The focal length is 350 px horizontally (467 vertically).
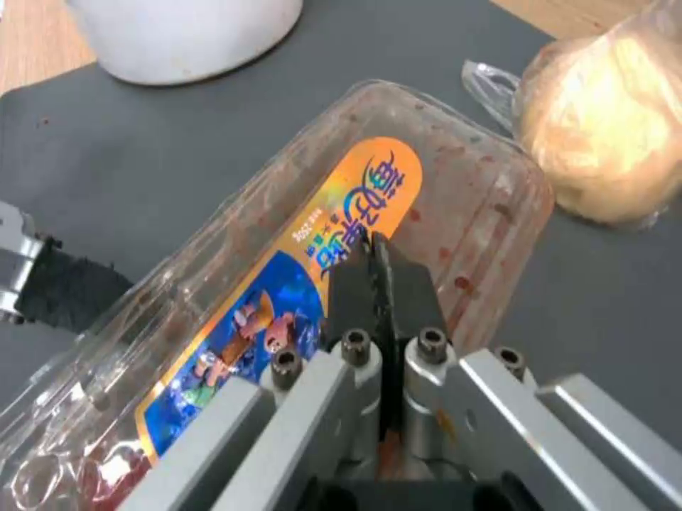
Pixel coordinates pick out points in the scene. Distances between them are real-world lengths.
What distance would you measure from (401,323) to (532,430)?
1.67 inches

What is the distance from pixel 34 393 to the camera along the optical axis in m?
0.151

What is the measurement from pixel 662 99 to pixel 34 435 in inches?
11.13

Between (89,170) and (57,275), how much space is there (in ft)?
0.324

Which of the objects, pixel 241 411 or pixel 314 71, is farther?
pixel 314 71

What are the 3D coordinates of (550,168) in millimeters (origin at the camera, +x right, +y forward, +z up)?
(102, 168, 32)

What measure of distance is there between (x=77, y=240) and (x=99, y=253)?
0.062 ft

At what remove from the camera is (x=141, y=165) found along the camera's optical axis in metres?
0.219

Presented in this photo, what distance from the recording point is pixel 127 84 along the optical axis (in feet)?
0.880

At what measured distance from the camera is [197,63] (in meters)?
0.262

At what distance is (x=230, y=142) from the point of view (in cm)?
22.3

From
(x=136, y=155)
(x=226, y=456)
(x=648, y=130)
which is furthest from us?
(x=136, y=155)

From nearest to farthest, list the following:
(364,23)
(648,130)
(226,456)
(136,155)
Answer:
(226,456)
(648,130)
(136,155)
(364,23)

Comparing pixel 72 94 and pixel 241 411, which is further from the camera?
pixel 72 94

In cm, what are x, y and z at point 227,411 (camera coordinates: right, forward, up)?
(-2.4, 7.1, -2.4)

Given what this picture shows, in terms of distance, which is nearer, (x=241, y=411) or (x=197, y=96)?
(x=241, y=411)

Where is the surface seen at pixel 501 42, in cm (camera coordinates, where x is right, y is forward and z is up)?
(12.6, 27.1, 12.6)

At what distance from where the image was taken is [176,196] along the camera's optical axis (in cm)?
20.3

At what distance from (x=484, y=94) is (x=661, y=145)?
107 millimetres

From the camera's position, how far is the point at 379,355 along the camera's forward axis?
0.094m

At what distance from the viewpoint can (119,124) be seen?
24.3cm

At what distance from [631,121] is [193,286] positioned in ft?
0.679

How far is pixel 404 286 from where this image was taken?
11.4 cm
